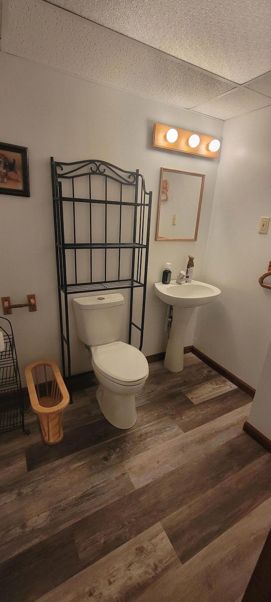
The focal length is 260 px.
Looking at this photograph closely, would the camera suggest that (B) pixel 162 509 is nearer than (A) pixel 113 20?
No

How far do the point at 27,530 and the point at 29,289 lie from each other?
128cm

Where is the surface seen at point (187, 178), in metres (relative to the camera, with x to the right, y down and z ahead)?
(0.42, -0.99, 2.06)

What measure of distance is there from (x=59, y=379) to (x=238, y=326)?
4.83 ft

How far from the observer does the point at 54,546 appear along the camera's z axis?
112 centimetres

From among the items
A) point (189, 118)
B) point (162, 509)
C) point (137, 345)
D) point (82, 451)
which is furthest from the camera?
point (137, 345)

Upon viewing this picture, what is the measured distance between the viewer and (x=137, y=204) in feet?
5.83

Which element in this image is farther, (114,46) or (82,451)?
(82,451)

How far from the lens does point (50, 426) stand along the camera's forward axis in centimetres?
166

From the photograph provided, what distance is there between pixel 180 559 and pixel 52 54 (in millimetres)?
2455

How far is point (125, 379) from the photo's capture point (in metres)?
1.50

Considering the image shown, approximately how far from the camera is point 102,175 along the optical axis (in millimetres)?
1734

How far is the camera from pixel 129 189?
6.11ft

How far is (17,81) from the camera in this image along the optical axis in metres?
1.37

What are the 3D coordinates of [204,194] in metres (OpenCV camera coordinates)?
(0.59, -0.91, 2.19)

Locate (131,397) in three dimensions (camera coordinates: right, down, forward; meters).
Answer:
(-0.03, 0.63, 1.67)

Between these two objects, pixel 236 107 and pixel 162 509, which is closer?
pixel 162 509

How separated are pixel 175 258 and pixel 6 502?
1.95 m

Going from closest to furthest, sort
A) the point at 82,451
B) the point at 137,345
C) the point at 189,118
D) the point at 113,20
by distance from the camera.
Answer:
the point at 113,20 < the point at 82,451 < the point at 189,118 < the point at 137,345

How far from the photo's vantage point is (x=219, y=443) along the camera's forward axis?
1.65 m

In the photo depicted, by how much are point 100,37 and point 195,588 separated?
7.79 ft

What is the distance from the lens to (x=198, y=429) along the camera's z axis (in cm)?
175

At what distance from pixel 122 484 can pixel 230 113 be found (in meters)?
2.57
